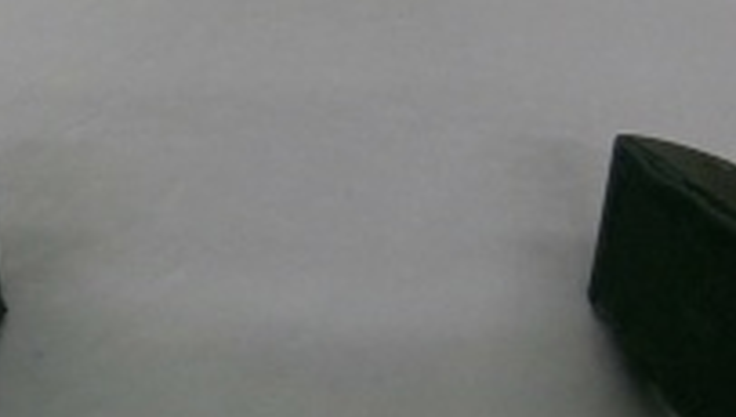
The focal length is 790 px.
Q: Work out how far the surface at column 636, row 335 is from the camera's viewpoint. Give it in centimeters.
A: Around 9.7 cm.
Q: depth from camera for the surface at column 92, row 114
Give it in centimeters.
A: Around 11.0 cm.
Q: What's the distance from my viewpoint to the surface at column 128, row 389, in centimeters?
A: Around 9.6 cm.
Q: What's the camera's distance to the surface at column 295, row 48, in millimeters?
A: Around 121 mm.
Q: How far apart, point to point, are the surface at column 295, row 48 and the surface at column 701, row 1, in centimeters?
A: Around 6.8 cm.
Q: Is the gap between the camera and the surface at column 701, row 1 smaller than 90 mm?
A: No.
